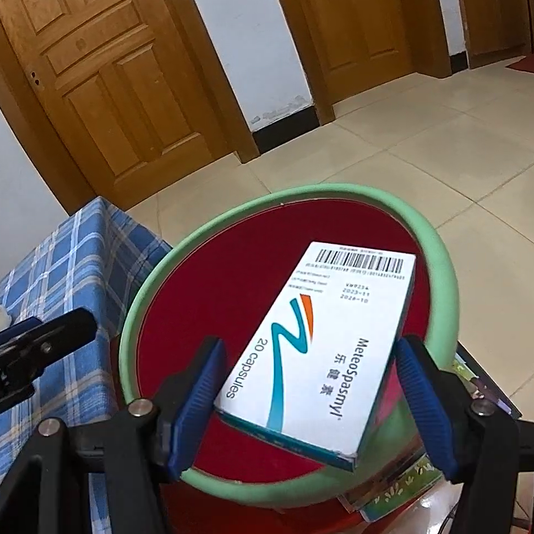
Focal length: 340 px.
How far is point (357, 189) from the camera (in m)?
0.249
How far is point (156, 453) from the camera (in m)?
0.063
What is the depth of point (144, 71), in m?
1.327
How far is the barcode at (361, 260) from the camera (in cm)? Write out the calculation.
Actual size ≈ 3.4 cm
Edge pixels: (317, 255), (402, 266)
Size in pixels = √((402 - 317)² + (266 - 255)²) = 86 px
Depth = focal length · actual size / size in pixels = 340 · 3.4 / 86 = 13.4 cm
